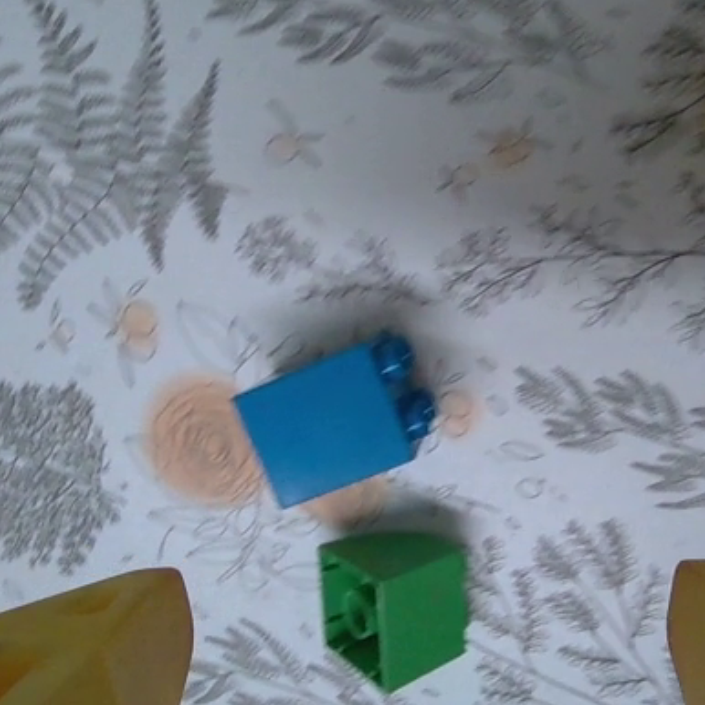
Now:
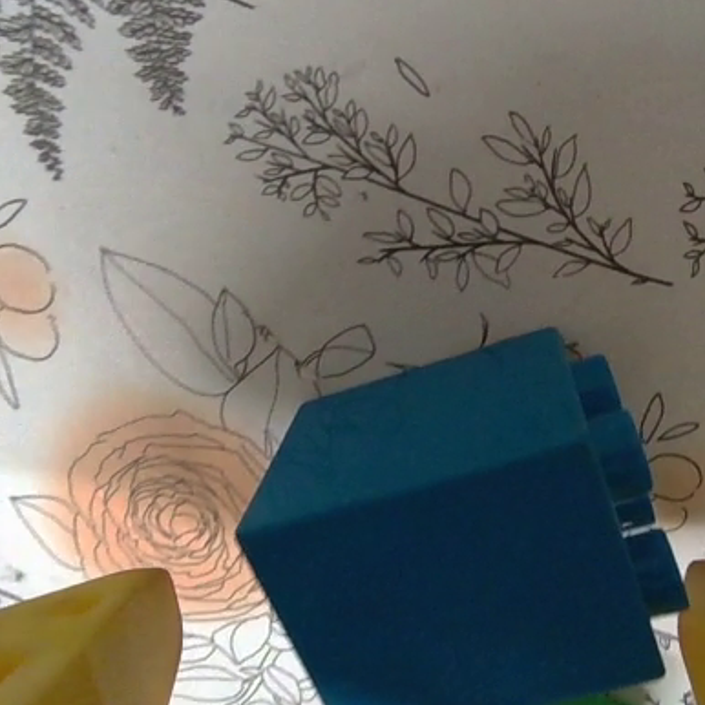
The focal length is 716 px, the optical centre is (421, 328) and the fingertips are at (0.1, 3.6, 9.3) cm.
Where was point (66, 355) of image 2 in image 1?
[158, 357]
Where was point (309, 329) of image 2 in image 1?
[272, 337]
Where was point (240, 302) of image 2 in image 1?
[240, 326]
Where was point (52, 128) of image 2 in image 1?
[160, 248]
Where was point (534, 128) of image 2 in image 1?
[368, 234]
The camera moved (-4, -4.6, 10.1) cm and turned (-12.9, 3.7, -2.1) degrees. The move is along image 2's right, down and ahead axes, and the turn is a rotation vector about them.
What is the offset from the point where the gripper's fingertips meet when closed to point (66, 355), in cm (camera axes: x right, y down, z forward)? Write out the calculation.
Match in image 1: (158, 357)
Lens distortion: small
Without the rotation = (158, 357) rotated by (12.9, -3.7, 2.1) degrees = (101, 182)
Disparity in y = 182 − 355 = -173 px
Pixels from centre = 182 − 328 = -146 px
Depth = (focal length × move down − pixels from centre × move ahead) ÷ disparity = (716 × (-4.6) − (-146) × 10.1) ÷ (-173) = (-3293.6 − (-1474.6)) ÷ (-173) = -1819 ÷ (-173) = 10.5 cm
Right of the camera = (x − centre x) × depth ÷ focal length = (66 − 421) × 10.5 ÷ 716 = -5.2 cm
Down from the camera = (y − centre y) × depth ÷ focal length = (355 − 328) × 10.5 ÷ 716 = 0.4 cm
Offset = (right, down, depth) − fingertips = (-5.2, 0.4, 10.5) − (0.1, 3.6, 9.3) = (-5.3, -3.2, 1.2) cm
Is that point where the fingertips would close? no
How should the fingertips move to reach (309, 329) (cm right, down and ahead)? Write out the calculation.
Match in image 1: (272, 337)
Lens distortion: small
Without the rotation = (272, 337) rotated by (12.9, -3.7, 2.1) degrees = (221, 166)
Disparity in y = 166 − 329 = -163 px
Pixels from centre = 166 − 328 = -162 px
Depth = (focal length × move down − pixels from centre × move ahead) ÷ disparity = (716 × (-4.6) − (-162) × 10.1) ÷ (-163) = (-3293.6 − (-1636.2)) ÷ (-163) = -1657.4 ÷ (-163) = 10.2 cm
Right of the camera = (x − centre x) × depth ÷ focal length = (309 − 421) × 10.2 ÷ 716 = -1.6 cm
Down from the camera = (y − centre y) × depth ÷ focal length = (329 − 328) × 10.2 ÷ 716 = 0.0 cm
Offset = (right, down, depth) − fingertips = (-1.6, 0.0, 10.2) − (0.1, 3.6, 9.3) = (-1.7, -3.6, 0.9) cm
Is that point where the fingertips would close? no
